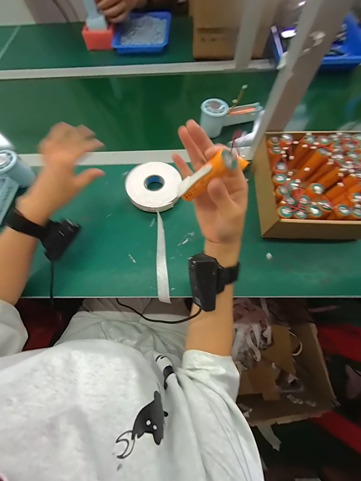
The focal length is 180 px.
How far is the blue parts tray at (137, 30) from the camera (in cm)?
60.1
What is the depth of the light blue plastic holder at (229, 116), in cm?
43.0
